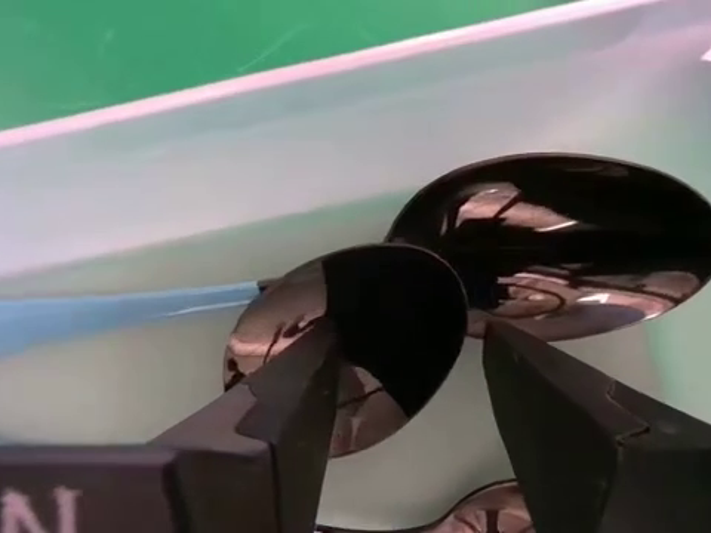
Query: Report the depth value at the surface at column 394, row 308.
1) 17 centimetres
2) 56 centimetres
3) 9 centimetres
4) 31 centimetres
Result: 3
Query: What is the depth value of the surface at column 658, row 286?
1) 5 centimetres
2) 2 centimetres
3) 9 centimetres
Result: 3
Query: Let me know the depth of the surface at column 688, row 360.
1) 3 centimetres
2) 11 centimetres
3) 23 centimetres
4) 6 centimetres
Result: 2
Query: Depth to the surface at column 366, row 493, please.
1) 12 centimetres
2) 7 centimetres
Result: 1
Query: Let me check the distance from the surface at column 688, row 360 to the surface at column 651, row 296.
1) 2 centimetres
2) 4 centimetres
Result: 2
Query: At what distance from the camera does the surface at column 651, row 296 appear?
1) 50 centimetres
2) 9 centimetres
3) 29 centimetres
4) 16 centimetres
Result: 2
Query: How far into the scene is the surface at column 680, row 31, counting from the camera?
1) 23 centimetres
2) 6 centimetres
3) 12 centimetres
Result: 3
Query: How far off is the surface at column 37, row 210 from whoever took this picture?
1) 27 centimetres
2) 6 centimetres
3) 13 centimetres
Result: 3
